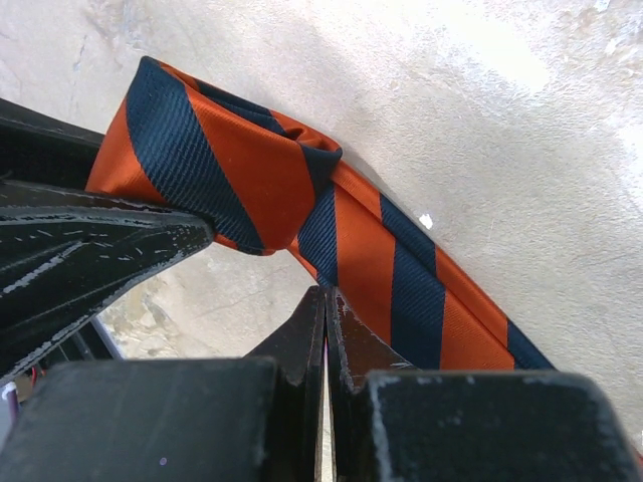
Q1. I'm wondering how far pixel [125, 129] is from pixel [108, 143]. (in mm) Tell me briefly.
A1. About 8mm, straight-line.

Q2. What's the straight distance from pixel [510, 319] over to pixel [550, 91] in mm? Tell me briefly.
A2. Close to 74mm.

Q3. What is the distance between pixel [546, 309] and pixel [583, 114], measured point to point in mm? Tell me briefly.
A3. approx 61mm

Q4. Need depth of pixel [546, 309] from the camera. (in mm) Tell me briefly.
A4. Its depth is about 128mm.

